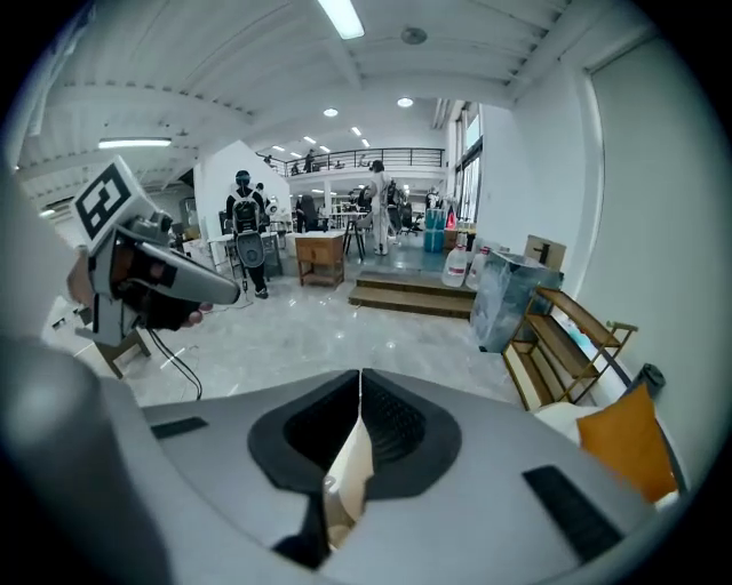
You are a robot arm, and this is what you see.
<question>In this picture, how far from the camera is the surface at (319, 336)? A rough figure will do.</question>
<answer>1.6 m</answer>
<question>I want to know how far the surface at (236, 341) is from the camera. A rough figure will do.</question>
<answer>1.4 m</answer>
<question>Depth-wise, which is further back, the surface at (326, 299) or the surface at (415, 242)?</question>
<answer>the surface at (415, 242)</answer>
